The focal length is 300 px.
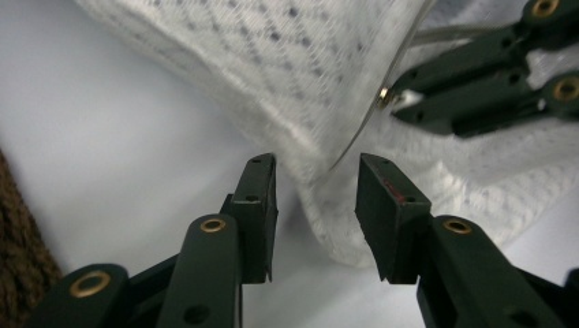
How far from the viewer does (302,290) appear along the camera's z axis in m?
0.117

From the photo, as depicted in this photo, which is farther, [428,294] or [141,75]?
[141,75]

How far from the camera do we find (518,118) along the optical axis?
3.90 inches

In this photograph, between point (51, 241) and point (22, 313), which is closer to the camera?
point (22, 313)

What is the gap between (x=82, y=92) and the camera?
13.2 cm

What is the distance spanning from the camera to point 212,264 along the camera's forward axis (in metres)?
0.053

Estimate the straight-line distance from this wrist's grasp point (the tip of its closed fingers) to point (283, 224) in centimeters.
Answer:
2.6

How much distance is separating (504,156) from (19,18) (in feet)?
0.776

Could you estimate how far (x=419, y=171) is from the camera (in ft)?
0.388

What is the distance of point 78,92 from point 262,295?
4.75 inches

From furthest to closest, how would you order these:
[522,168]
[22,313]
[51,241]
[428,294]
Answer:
[522,168] > [51,241] > [22,313] > [428,294]

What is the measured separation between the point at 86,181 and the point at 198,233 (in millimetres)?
89

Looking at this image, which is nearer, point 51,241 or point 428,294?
point 428,294

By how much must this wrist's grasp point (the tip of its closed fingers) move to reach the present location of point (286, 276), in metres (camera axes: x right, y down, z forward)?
(-0.012, 0.039, 0.006)

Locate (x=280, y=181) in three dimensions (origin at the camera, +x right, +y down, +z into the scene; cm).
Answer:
(-0.3, 0.7, 12.5)

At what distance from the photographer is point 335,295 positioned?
117mm

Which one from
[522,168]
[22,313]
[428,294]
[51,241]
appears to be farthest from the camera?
[522,168]

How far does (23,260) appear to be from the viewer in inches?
3.74

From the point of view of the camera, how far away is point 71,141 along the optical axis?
126 millimetres

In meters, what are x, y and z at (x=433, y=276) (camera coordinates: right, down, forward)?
(0.030, 0.023, 0.061)

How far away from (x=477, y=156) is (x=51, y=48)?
0.198 meters

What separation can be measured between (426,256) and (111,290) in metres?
0.062

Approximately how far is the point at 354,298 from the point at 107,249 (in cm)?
10.0

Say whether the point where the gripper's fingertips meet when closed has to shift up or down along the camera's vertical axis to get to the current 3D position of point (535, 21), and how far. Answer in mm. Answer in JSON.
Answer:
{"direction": "up", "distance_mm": 54}

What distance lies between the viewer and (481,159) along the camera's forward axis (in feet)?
0.410

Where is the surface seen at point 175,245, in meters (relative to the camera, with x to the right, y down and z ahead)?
(-0.046, 0.033, 0.119)

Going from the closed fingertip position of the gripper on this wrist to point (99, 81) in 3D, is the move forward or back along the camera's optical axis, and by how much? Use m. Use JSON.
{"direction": "forward", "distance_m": 0.022}
